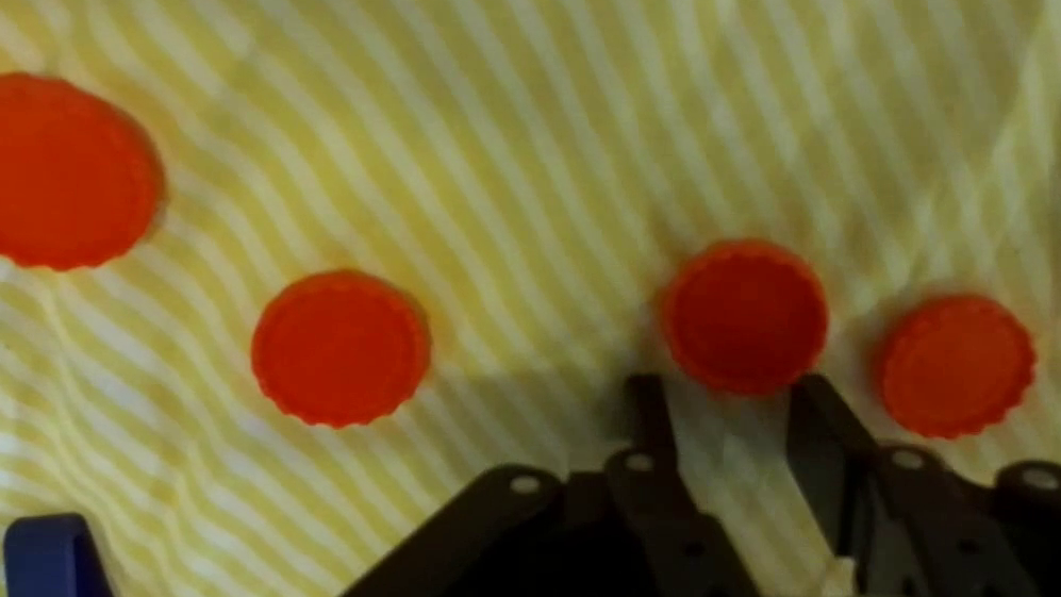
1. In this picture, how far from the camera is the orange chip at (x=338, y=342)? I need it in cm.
14.7 centimeters
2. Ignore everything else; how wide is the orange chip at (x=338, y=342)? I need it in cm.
3.1 centimeters
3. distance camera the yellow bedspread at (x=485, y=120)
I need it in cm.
13.4 centimeters
